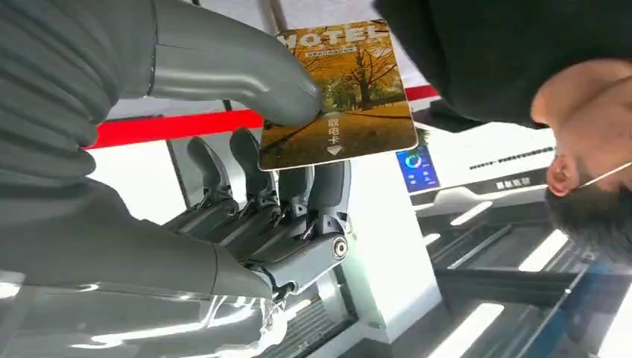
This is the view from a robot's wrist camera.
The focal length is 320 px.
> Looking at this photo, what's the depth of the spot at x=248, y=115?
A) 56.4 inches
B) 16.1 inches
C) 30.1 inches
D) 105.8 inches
C
